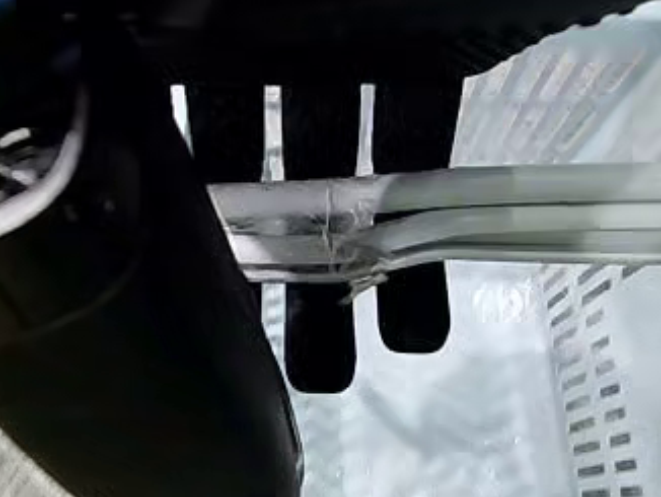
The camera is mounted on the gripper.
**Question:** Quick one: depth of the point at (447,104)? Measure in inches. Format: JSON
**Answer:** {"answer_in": 4.7}

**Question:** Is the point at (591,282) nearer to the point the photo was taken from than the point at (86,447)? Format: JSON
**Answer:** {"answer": false}

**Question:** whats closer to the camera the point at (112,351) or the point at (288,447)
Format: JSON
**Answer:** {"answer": "point at (112,351)"}

